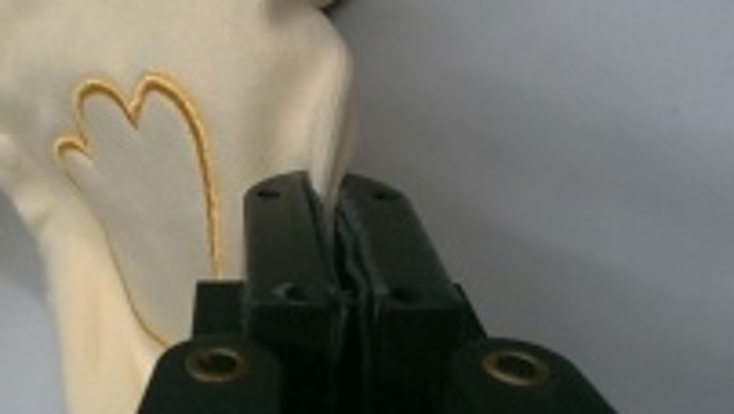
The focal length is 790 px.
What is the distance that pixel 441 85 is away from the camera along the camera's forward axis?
217 millimetres

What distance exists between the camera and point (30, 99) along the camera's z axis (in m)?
0.169

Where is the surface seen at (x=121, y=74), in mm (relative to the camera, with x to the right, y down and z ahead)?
(-49, -27, 153)

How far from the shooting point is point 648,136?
192 mm

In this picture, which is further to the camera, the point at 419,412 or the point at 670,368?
the point at 670,368

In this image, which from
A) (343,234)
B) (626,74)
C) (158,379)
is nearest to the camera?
(158,379)

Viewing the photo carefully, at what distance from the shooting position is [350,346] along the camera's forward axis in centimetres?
8.3

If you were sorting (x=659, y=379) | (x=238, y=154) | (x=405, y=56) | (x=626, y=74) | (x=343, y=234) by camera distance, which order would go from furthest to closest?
1. (x=405, y=56)
2. (x=626, y=74)
3. (x=659, y=379)
4. (x=238, y=154)
5. (x=343, y=234)

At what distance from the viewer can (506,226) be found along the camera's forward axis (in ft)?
0.625

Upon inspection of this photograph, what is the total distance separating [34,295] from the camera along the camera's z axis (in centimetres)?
22.2

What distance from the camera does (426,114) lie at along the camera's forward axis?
8.39 inches

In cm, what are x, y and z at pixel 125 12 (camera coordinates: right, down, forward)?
(-4.9, -3.9, 15.3)

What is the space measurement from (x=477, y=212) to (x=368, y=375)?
0.397 feet

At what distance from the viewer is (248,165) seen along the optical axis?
0.439 feet

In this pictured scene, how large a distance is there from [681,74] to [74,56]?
0.140 metres

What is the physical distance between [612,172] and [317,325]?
12.9cm

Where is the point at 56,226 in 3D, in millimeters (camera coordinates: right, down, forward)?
(-76, 5, 184)

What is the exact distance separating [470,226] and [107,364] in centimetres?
9.1

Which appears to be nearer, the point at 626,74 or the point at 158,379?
the point at 158,379

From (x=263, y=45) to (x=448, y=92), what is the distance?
0.095 metres

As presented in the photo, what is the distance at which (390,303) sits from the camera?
0.077 meters

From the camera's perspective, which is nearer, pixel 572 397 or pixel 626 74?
pixel 572 397

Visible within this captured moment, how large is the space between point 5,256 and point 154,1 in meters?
0.124
